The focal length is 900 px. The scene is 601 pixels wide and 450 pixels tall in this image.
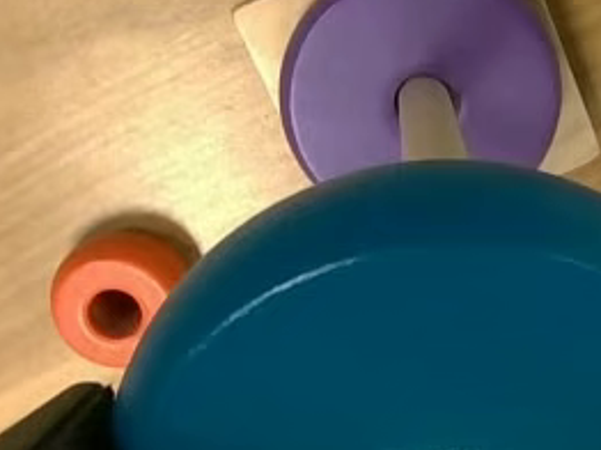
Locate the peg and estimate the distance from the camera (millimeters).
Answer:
(427, 122), 202 millimeters

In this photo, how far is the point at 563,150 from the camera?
0.256 m

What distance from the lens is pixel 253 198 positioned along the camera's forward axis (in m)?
0.297

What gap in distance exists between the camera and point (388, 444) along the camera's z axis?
0.265 feet

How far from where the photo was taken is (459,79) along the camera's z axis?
23.7 cm

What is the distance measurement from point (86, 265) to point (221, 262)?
0.698 feet

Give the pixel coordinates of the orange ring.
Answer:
(118, 295)

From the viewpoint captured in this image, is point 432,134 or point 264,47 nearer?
point 432,134

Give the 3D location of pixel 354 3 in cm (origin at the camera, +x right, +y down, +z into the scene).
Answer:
(1.4, -5.8, 23.1)

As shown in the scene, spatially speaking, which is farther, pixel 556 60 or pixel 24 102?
pixel 24 102

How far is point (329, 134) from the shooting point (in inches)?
9.66

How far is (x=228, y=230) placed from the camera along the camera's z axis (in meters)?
0.302

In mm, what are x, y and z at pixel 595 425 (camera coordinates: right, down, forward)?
(26, 17, 77)

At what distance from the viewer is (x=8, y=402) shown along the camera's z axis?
33.4cm

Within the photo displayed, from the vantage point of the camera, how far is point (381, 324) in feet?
0.255

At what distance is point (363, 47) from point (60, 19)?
0.100m

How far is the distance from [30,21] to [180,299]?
0.217 m

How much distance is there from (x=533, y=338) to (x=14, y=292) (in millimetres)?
266

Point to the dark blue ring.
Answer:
(450, 278)

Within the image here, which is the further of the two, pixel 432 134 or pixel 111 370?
pixel 111 370
